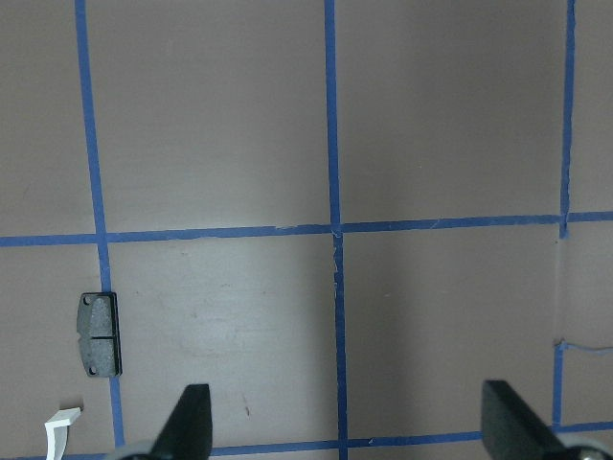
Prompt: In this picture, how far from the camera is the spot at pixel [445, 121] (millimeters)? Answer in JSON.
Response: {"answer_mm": 454}

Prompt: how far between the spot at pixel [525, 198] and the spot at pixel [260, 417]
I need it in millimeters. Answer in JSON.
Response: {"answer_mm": 368}

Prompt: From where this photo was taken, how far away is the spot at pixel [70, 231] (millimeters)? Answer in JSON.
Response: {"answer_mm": 451}

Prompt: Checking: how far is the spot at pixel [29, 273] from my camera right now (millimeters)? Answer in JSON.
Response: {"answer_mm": 454}

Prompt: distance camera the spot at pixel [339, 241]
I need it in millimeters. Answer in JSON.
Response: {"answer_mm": 464}

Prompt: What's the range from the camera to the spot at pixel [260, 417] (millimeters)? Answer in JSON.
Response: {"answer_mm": 483}

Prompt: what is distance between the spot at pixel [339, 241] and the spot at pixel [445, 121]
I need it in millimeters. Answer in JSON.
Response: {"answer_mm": 164}

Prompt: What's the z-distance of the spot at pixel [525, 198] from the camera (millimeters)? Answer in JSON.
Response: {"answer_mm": 467}

